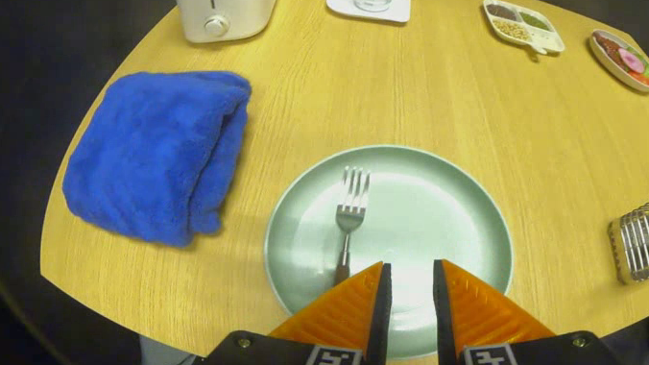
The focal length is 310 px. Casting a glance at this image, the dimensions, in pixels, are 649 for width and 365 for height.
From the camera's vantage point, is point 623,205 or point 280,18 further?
point 280,18

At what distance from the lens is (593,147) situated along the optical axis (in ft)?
1.000

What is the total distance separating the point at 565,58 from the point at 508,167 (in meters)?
0.368

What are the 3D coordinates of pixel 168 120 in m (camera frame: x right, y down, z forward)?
(-0.131, -0.051, 0.231)

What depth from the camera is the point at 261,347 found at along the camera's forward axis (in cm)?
7.9

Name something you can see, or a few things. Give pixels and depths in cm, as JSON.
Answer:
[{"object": "round glossy plate", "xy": [467, 208], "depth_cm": 25.1}]

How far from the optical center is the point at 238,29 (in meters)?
0.347

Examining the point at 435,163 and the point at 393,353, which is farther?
the point at 435,163

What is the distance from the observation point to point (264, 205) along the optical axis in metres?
0.267

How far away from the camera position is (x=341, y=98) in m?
0.328

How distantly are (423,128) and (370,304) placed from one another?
0.249m

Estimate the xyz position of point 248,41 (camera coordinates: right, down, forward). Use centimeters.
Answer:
(-11.3, -20.4, 37.3)

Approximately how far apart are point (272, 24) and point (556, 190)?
1.461 feet

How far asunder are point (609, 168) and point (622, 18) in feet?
2.460

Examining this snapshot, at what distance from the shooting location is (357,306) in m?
0.109

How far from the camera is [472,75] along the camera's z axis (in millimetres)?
358

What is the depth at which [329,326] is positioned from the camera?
0.098m

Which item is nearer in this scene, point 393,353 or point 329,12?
point 393,353
